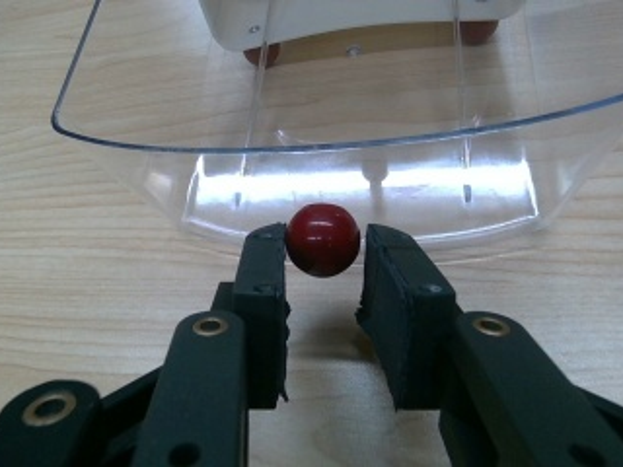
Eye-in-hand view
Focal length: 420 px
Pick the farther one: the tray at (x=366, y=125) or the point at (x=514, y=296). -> tray at (x=366, y=125)
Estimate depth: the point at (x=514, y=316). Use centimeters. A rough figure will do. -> 11
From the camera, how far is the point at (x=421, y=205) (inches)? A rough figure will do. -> 5
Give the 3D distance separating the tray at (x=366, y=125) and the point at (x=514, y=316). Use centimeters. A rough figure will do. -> 9
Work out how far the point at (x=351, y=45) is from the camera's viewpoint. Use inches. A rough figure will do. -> 8
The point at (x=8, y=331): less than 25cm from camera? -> Yes.
